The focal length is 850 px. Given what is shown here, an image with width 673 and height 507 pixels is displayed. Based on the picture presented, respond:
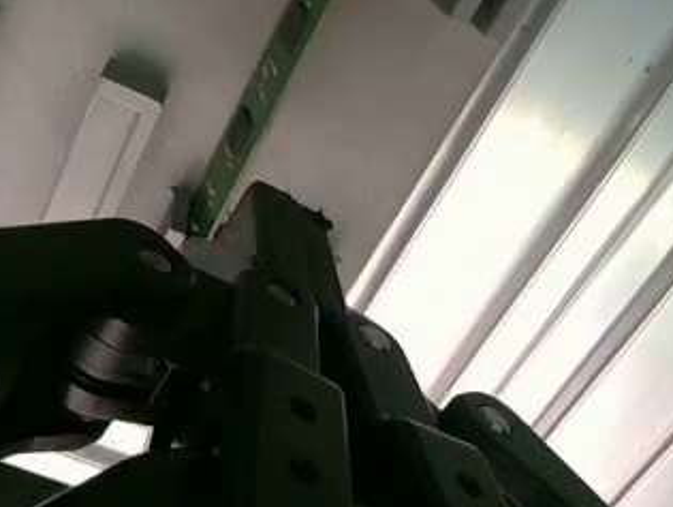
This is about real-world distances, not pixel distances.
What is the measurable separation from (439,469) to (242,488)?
29 mm

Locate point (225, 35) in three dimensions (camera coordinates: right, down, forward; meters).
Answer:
(-0.029, -0.056, 0.216)

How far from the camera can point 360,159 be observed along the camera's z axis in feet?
0.775

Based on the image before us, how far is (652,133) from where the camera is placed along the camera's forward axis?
0.815 feet

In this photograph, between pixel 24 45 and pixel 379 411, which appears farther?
pixel 24 45

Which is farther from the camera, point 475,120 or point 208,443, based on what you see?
point 475,120

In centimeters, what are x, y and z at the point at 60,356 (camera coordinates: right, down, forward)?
(-3.6, 1.3, 10.6)

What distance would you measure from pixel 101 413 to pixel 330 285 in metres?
0.049

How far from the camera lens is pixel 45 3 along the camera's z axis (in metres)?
0.207

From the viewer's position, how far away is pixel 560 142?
0.811ft

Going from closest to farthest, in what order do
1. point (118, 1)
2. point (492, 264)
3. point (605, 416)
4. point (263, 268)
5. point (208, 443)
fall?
point (208, 443) → point (263, 268) → point (118, 1) → point (492, 264) → point (605, 416)

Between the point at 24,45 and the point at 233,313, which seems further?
the point at 24,45

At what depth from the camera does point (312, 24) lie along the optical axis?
7.81 inches

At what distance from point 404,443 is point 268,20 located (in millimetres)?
142

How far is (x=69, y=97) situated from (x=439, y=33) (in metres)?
0.097

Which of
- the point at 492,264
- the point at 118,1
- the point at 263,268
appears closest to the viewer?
the point at 263,268

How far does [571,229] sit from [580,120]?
3.4cm

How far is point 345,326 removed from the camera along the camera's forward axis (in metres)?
0.131

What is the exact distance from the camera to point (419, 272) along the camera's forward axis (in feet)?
0.863

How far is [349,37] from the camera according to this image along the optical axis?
0.220 m

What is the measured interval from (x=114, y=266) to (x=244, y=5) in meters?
0.123

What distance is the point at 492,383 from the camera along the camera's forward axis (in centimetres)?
28.6

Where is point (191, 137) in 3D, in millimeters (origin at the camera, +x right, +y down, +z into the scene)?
(-39, -31, 228)
